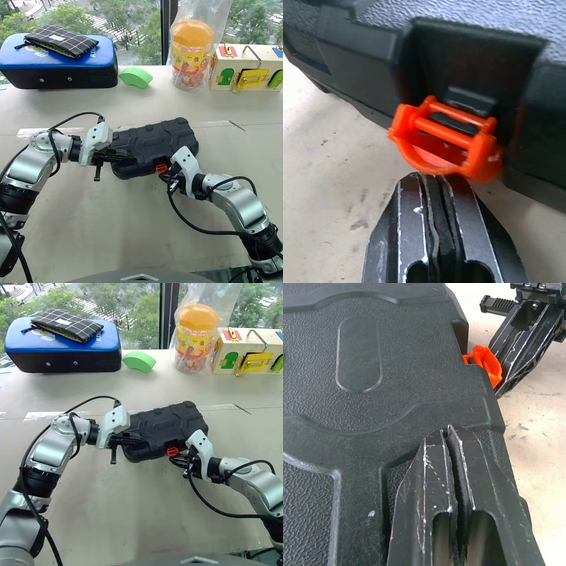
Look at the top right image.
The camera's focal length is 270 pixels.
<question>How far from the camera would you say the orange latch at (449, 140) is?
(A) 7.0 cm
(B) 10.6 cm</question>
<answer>A</answer>
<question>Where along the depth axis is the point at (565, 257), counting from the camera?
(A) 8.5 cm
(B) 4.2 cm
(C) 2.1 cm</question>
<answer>A</answer>
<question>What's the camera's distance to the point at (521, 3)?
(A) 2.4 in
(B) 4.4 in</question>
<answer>A</answer>
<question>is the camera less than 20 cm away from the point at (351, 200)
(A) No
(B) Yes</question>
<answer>B</answer>
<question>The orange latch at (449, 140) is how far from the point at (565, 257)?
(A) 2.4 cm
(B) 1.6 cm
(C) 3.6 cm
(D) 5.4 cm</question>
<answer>D</answer>
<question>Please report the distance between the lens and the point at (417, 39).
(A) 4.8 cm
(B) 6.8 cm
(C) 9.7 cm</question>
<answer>B</answer>
